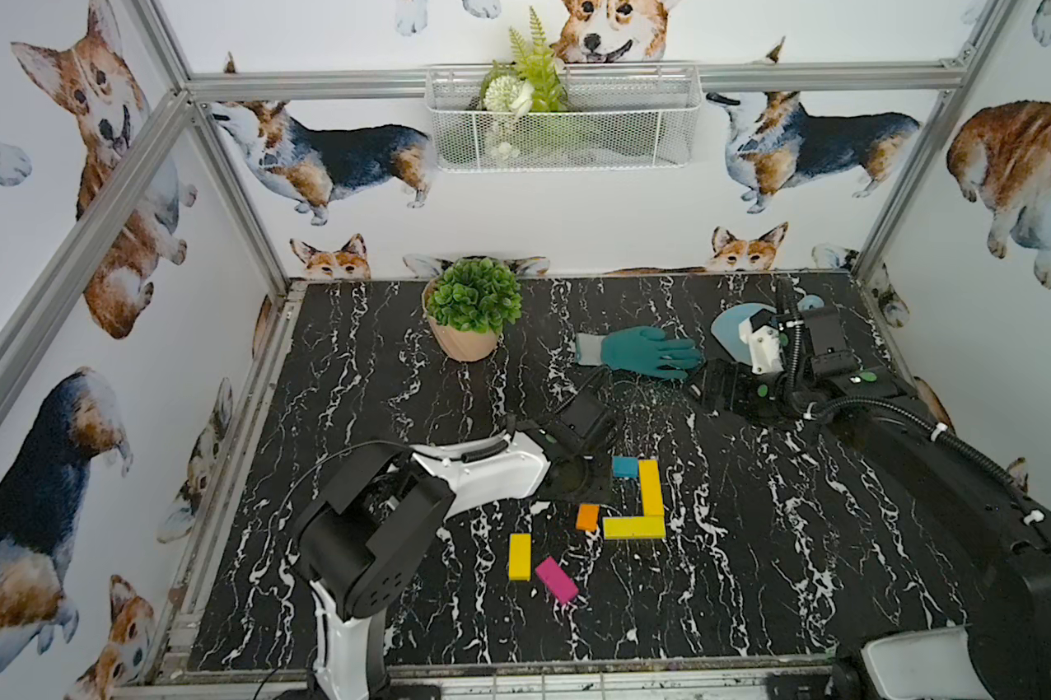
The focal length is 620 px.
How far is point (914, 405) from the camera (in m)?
0.579
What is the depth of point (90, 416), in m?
0.736
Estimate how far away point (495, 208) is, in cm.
116.3
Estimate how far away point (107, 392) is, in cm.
77.1
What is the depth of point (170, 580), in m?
0.913
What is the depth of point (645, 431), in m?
1.018
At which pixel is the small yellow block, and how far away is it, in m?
(519, 544), 0.886 m
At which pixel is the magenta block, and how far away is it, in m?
(554, 576), 0.860 m
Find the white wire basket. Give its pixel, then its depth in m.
(615, 116), 0.860 m
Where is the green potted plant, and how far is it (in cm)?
(468, 303), 97.7 cm
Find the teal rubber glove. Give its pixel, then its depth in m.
(650, 349), 1.114 m
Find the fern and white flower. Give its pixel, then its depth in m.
(524, 97), 0.831 m
